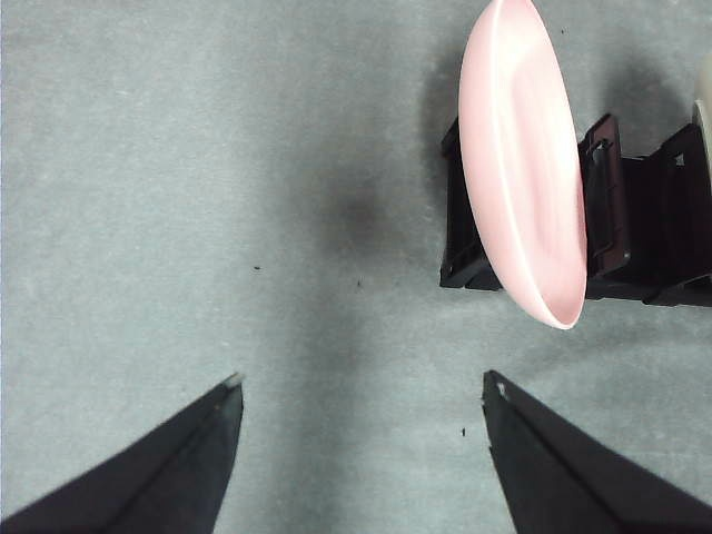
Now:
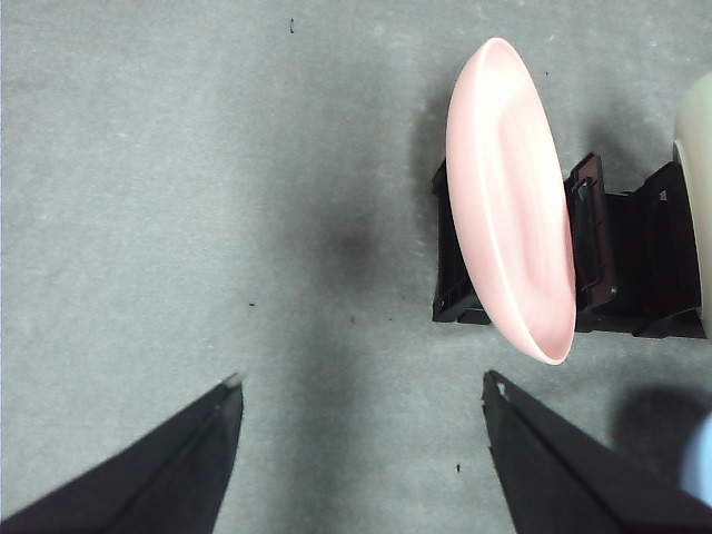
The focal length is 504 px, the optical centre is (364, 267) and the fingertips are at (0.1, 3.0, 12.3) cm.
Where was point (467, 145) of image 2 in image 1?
[480, 108]
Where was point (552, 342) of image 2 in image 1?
[562, 306]
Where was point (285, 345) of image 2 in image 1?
[291, 309]
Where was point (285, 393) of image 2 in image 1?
[291, 356]
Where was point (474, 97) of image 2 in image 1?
[488, 56]
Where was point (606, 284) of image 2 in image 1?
[619, 249]
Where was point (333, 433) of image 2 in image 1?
[339, 396]
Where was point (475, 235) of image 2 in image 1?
[487, 199]
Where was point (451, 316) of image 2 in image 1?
[459, 281]
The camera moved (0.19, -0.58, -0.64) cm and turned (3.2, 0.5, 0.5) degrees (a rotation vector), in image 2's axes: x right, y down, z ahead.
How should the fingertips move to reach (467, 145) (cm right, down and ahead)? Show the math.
Same point in image 1: (480, 108)
Lens distortion: small
With the camera's turn undone = (480, 108) rotated by (-3.2, -0.5, -0.5) degrees = (472, 138)
Shift in y = 138 - 145 = -7 px, too small to triangulate
Estimated depth ~ 24.7 cm
Right of the camera = (x - centre x) * depth / focal length = (467 - 364) * 24.7 / 504 = 5.0 cm
Down from the camera = (y - centre y) * depth / focal length = (145 - 267) * 24.7 / 504 = -6.0 cm
Offset = (right, down, depth) - fingertips = (5.0, -6.0, 24.7) - (0.1, 3.0, 12.3) = (4.9, -9.0, 12.4) cm
Is that point where the fingertips would close? no
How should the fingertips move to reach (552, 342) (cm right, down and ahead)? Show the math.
Same point in image 1: (562, 306)
Lens distortion: small
With the camera's turn undone = (562, 306) rotated by (-3.2, -0.5, -0.5) degrees = (559, 333)
Shift in y = 333 - 342 = -9 px, too small to triangulate
Estimated depth ~ 32.0 cm
Right of the camera = (x - centre x) * depth / focal length = (552 - 364) * 32.0 / 504 = 11.9 cm
Down from the camera = (y - centre y) * depth / focal length = (342 - 267) * 32.0 / 504 = 4.8 cm
Offset = (right, down, depth) - fingertips = (11.9, 4.8, 32.0) - (0.1, 3.0, 12.3) = (11.8, 1.8, 19.7) cm
Is that point where the fingertips would close? no
